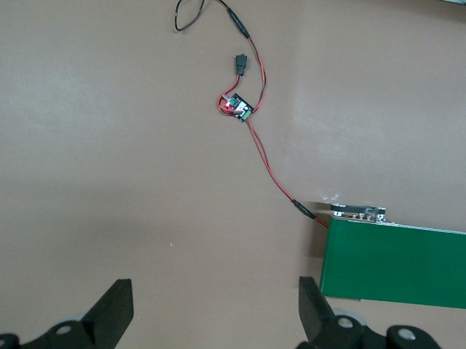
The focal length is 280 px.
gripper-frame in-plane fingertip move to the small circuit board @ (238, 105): right: 1.6 cm, up: 16.8 cm
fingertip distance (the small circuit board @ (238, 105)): 43.8 cm
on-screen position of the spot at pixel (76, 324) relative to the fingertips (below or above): below
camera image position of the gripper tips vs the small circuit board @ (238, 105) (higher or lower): lower
